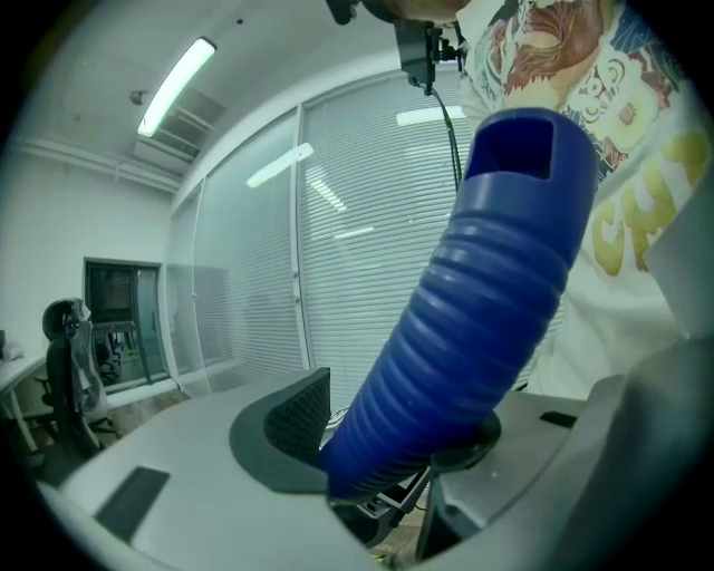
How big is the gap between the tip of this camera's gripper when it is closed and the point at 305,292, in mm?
728

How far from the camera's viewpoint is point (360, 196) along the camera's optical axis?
27.69 inches

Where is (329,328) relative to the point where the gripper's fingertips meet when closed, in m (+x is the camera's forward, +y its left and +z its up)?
(0.635, 0.149, -0.135)

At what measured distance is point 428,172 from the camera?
608 millimetres

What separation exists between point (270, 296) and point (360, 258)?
0.542m

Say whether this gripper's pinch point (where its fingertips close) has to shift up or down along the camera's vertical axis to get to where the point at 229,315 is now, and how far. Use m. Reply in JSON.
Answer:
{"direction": "down", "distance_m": 0.141}

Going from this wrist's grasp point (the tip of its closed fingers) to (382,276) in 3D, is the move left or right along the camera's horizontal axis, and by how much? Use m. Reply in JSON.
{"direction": "right", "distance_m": 0.077}

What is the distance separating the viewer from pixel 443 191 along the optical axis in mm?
592

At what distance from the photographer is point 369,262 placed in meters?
0.689

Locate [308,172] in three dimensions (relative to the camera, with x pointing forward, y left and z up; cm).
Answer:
(79.8, 28.6, 62.8)

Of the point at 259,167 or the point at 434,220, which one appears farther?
the point at 259,167

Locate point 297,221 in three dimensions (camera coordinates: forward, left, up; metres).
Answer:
(0.797, 0.323, 0.335)

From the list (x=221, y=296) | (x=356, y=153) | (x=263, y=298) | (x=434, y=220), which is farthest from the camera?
(x=221, y=296)

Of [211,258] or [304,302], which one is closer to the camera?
[304,302]

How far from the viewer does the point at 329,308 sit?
746 millimetres

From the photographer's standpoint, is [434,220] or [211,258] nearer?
[434,220]

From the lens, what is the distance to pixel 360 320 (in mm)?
700

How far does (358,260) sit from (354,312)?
0.223 metres

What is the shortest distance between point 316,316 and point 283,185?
76.7 centimetres

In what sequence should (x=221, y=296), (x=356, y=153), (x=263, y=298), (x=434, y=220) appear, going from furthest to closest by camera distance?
1. (x=221, y=296)
2. (x=263, y=298)
3. (x=356, y=153)
4. (x=434, y=220)

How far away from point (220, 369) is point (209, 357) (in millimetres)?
198

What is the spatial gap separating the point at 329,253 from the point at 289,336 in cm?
46.7

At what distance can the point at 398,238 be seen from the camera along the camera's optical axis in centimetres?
65.2

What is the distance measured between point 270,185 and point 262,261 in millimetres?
484

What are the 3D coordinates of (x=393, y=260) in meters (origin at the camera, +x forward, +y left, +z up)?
(0.659, -0.128, 0.106)

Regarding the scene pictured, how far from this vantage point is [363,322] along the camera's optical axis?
69.6 centimetres

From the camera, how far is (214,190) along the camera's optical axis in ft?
3.726
